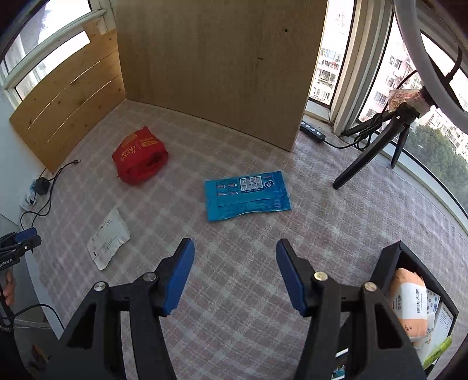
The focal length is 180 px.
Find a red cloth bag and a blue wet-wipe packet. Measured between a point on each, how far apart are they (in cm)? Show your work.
Red cloth bag: pixel (140, 155), depth ≈ 28.2 cm
Blue wet-wipe packet: pixel (230, 197), depth ≈ 26.9 cm
Difference across the image ≈ 17.6 cm
Depth difference = 28.2 − 26.9 = 1.3 cm
Distance = √(difference across the image² + depth difference²) = √(17.6² + 1.3²) = 17.6 cm
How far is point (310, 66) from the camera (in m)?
0.187
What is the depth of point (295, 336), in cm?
17.2
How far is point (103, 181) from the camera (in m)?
0.308
